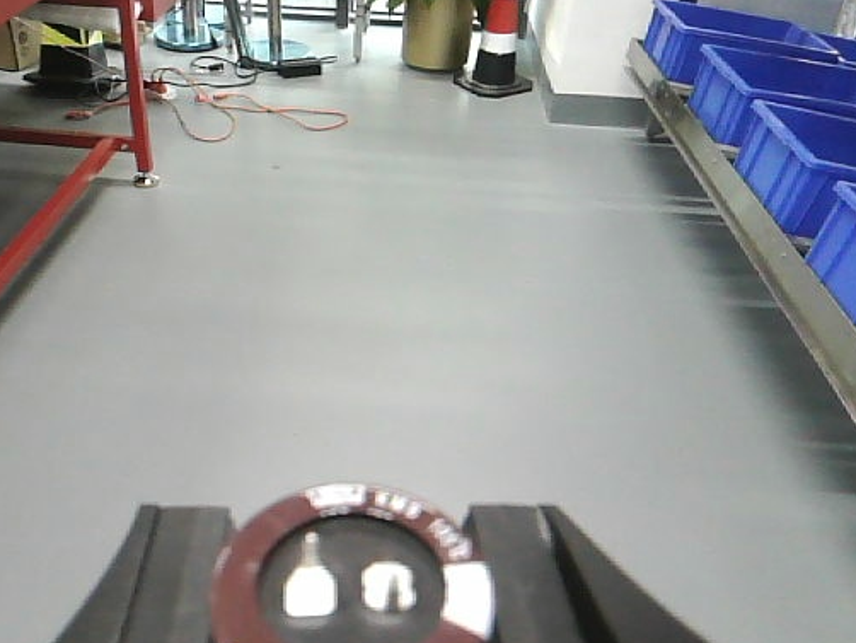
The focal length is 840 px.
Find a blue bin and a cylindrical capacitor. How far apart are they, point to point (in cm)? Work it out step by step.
Blue bin: at (682, 24), depth ~ 246.7 cm
Cylindrical capacitor: at (353, 608), depth ~ 9.8 cm
Difference across the image ~ 134.2 cm
Depth difference = 246.7 - 9.8 = 236.9 cm
Distance = sqrt(difference across the image**2 + depth difference**2) = sqrt(134.2**2 + 236.9**2) = 272.3 cm
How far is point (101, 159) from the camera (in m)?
2.406
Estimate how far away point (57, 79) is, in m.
3.119
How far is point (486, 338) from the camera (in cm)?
198.0
